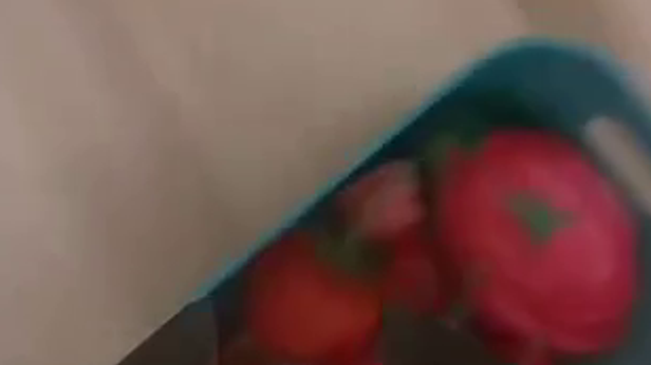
**Question:** From the camera's view, to reach the red strawberry near column 315, row 306, which way must the teal tupperware travel horizontally?
**Answer:** left

**Question:** Toward the teal tupperware in the image: is the red strawberry near column 315, row 306 moved up or down?
**Answer:** up

**Question:** Quick one: the red strawberry near column 315, row 306 narrower than 2 cm? Return a boolean.
**Answer:** false

